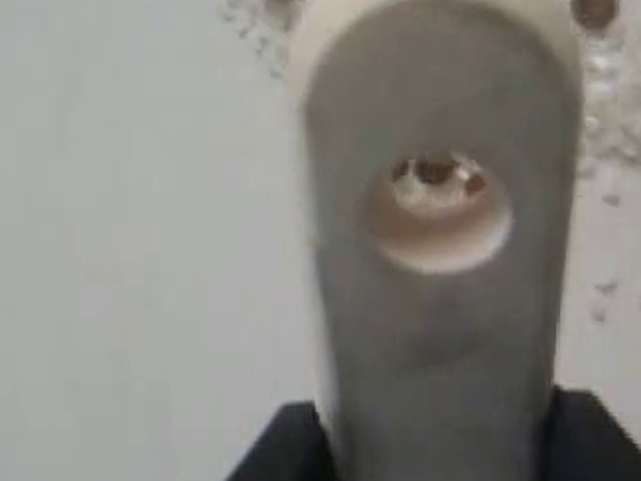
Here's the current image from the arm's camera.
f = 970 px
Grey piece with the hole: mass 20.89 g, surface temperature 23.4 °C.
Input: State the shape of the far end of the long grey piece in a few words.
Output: Rounded, like a half circle
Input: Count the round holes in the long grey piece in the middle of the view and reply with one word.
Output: One
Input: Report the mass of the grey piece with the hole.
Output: The grey piece with the hole has a mass of 20.89 g.
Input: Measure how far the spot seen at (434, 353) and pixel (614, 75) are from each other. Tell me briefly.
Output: Looks like 0.083 metres.
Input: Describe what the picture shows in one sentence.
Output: A blurry close-up shows a grey, round-ended piece with a hole through it above a pale surface scattered with small bits, with dark parts at the bottom edge.
